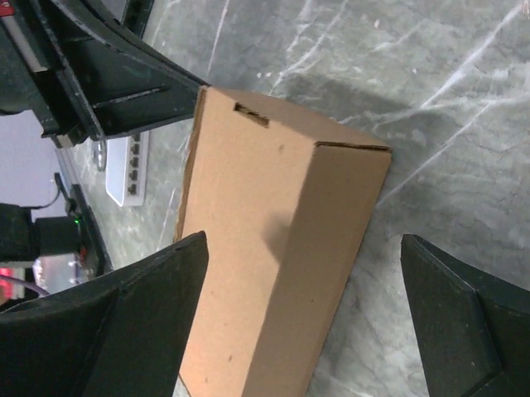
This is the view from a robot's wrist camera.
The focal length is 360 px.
[request] What's the lateral misalignment of the box @ (286, 171) relative to the jaws, in millimeters? Answer in JSON. Count right as positive.
[reply] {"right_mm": -8}
[request] fingertips to the box @ (286, 171), forward component along the gripper's axis only, in millimeters? Answer in JSON.
[reply] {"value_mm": 22}
